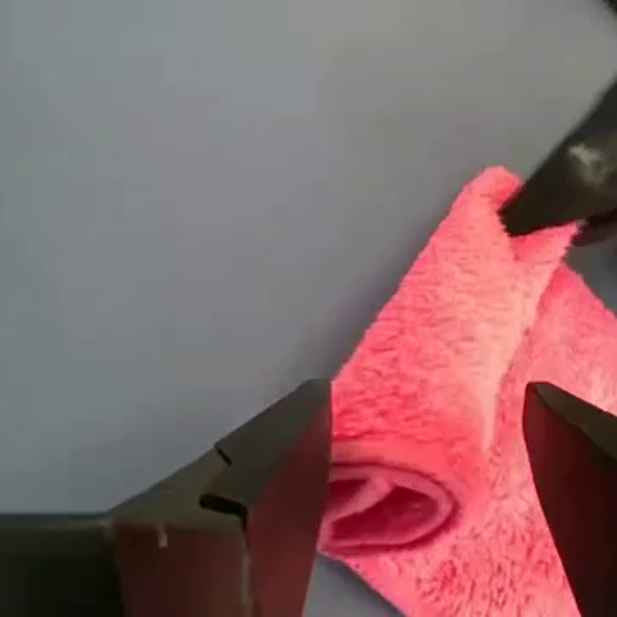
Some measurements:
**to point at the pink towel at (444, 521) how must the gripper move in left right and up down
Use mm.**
right by 6 millimeters / down by 35 millimeters

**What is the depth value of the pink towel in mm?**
128 millimeters

